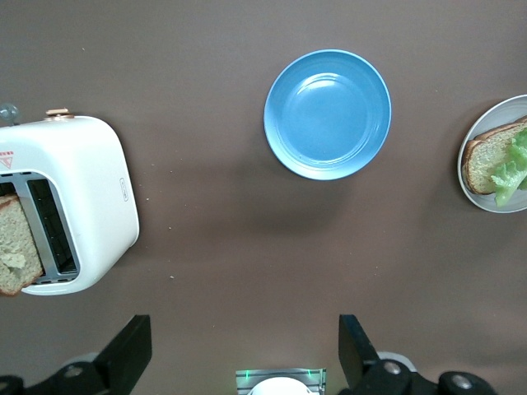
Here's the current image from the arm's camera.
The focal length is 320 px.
- Which piece, left or right, would the white toaster land in if the picture were sliced top to bottom at a point between the white toaster and the green lettuce leaf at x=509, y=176? Return JSON.
- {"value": "left"}
- If the camera pans right, will the green lettuce leaf drift toward the middle of the frame? Return JSON.
- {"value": "yes"}
- If the left and right halves of the photo were swapped, would the white toaster end up in the right half? Return JSON.
- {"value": "yes"}
